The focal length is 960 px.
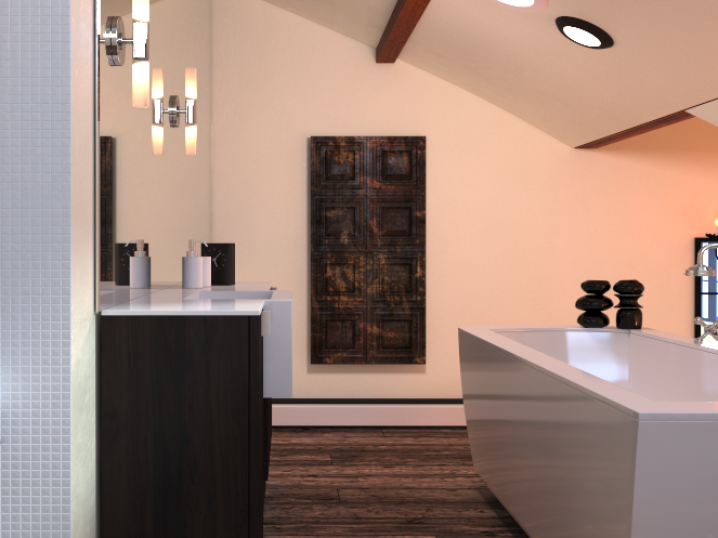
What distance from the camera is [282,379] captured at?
8.60 ft

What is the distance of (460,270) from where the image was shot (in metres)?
5.48

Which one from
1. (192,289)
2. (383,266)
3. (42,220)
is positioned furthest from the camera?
(383,266)

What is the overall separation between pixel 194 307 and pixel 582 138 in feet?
11.3

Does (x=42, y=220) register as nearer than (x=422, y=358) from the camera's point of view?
Yes

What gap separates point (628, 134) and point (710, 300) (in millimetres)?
1288

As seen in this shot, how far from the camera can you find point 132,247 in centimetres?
261

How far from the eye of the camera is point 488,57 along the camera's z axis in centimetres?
466

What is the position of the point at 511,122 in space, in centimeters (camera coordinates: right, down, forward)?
(86, -83, 550)

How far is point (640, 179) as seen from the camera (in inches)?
218

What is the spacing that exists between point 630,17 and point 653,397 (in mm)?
1436

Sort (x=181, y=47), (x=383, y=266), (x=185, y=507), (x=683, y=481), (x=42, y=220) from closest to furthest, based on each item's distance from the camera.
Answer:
(x=42, y=220), (x=683, y=481), (x=185, y=507), (x=181, y=47), (x=383, y=266)

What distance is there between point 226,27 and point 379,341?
1974mm

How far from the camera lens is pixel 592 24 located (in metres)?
3.63

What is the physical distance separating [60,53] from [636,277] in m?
4.27

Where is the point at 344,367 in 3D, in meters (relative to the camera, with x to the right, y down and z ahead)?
(-0.08, 0.56, 5.45)

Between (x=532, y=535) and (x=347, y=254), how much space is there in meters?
2.56

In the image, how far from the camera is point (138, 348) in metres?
2.18

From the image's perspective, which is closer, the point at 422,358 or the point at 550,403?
the point at 550,403

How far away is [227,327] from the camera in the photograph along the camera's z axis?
86.4 inches

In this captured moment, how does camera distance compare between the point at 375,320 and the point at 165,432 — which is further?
the point at 375,320

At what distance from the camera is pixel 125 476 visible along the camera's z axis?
2195 mm

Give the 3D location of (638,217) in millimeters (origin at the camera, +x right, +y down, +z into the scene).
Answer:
(1570, -294, 5552)
